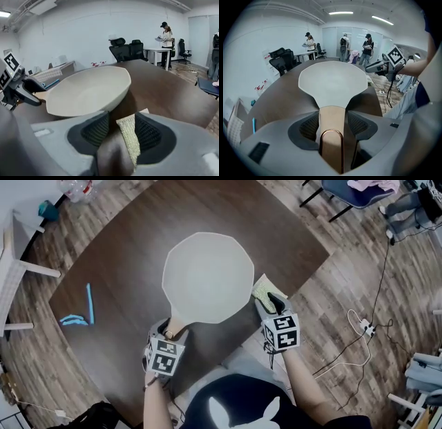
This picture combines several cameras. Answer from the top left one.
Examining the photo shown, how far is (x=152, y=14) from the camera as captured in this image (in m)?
1.654

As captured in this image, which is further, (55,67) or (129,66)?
(55,67)

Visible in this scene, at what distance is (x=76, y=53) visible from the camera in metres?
2.301

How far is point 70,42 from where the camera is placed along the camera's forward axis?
6.889 feet

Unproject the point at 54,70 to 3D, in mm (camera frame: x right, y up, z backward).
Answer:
(-1377, 370, -1525)

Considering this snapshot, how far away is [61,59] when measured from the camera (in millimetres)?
1827

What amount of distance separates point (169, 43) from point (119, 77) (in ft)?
9.227

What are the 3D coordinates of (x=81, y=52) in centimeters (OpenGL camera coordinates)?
(-106.7, 126.0, -229.1)

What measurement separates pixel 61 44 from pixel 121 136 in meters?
3.164

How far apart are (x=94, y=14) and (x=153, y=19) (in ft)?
8.008

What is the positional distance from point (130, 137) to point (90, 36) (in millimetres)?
2798

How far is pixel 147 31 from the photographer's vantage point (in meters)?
2.028

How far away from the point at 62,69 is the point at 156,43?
3.643 metres

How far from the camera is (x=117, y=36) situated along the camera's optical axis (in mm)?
2124

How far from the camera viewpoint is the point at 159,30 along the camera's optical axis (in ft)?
6.562

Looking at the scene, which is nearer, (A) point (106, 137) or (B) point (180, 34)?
(A) point (106, 137)

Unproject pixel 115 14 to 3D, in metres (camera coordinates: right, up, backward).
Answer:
(0.113, 2.573, -1.713)

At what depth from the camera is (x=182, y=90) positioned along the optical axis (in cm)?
22.5

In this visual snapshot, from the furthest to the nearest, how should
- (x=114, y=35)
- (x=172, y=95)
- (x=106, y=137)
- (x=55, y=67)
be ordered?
(x=114, y=35) → (x=55, y=67) → (x=172, y=95) → (x=106, y=137)

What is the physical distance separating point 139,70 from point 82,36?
257.2 cm

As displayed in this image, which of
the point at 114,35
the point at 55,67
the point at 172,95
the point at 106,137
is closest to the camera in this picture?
the point at 106,137

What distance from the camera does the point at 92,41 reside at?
2148mm

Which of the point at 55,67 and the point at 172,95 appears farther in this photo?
the point at 55,67
